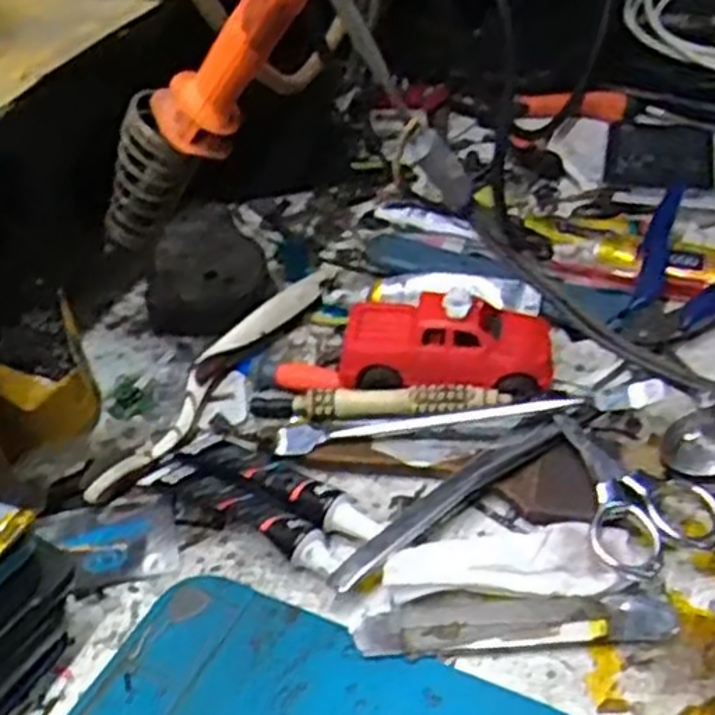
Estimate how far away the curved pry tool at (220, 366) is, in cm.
43.3
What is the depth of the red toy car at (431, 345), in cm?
41.4
